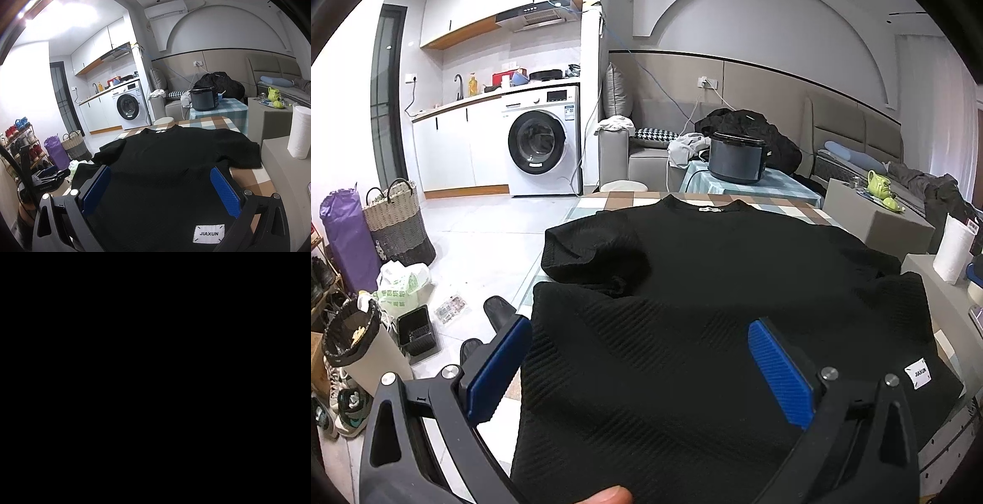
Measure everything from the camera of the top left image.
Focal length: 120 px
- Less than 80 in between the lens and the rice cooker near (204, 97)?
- yes
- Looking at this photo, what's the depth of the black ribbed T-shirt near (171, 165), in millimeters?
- That's 377 mm.
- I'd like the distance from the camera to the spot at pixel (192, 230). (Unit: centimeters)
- Approximately 16.9 cm.
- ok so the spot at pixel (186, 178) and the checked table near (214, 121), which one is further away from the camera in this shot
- The checked table near (214, 121) is farther.
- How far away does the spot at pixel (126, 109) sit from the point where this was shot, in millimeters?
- 2426 mm or so.
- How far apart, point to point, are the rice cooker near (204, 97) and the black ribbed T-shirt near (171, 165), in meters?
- 0.942 m or so.
